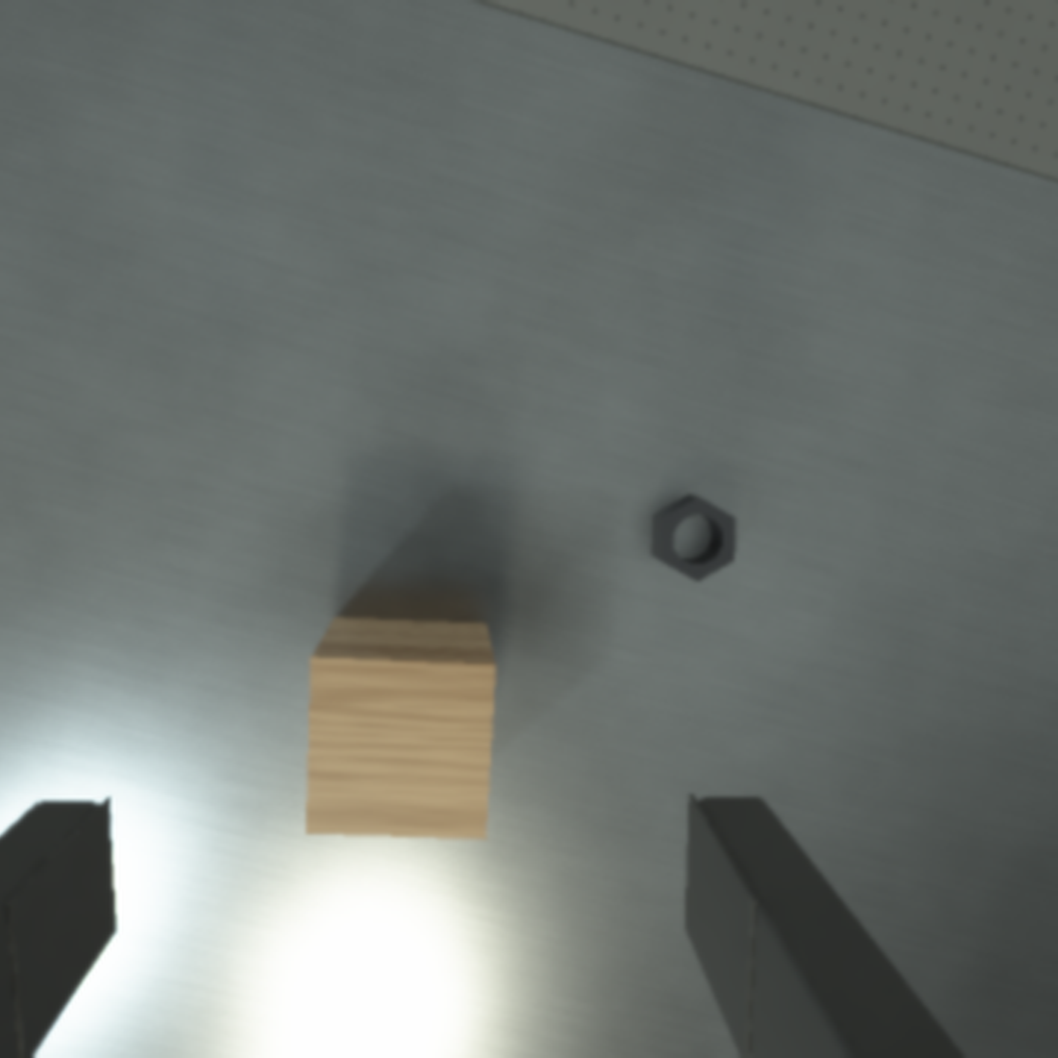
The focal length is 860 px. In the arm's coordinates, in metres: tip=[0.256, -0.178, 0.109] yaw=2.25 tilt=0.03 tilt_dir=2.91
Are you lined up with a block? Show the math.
Block: at (401, 730)
Where the gripper would land: (413, 742)
Gap right in the image ≈ -0.003 m
Gap up in the image ≈ 0.003 m
Image right, in the arm's axes = (cos(yaw), sin(yaw)) = (cos(2.25), sin(2.25)) = (-0.628, 0.778)
Image up, in the arm's axes = (-sin(yaw), cos(yaw)) = (-0.778, -0.628)
Move = gap right × image right + gap up × image up = -0.003 × (-0.628, 0.778) + 0.003 × (-0.778, -0.628) = (0.000, -0.004) m
Goal = tip + move = (0.256, -0.178) + (0.000, -0.004) = (0.256, -0.182) m
Length of the move = √(0.000² + (-0.004)²) = 0.004 m
Lined up (within 0.02 m)? 0.004 < 0.02, so yes
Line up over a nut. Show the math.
Nut: at (715, 548)
Where the gripper would land: (413, 742)
Gap right in the image ≈ 0.077 m
Gap up in the image ≈ 0.038 m
Image right, in the arm's axes = (cos(yaw), sin(yaw)) = (cos(2.25), sin(2.25)) = (-0.628, 0.778)
Image up, in the arm's axes = (-sin(yaw), cos(yaw)) = (-0.778, -0.628)
Move = gap right × image right + gap up × image up = 0.077 × (-0.628, 0.778) + 0.038 × (-0.778, -0.628) = (-0.078, 0.036) m
Goal = tip + move = (0.256, -0.178) + (-0.078, 0.036) = (0.178, -0.142) m
Length of the move = √((-0.078)² + 0.036²) = 0.086 m
Already lined up (within 0.02 m)? 0.086 ≥ 0.02, so no
